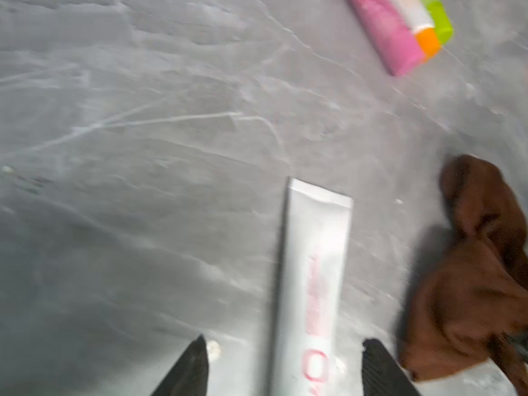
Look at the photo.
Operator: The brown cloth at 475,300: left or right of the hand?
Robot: Right, that's it.
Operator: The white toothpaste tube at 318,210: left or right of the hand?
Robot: Right, that's it.
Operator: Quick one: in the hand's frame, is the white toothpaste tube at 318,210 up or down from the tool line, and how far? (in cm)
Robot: It's 2.7 cm down in the gripper's frame.
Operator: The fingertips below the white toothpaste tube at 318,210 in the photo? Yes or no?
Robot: Yes.
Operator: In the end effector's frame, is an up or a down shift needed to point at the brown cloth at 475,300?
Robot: Move the gripper down.
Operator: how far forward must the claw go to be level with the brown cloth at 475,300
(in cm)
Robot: About 8.9 cm along the axis.
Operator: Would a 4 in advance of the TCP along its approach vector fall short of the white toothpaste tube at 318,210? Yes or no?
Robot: yes
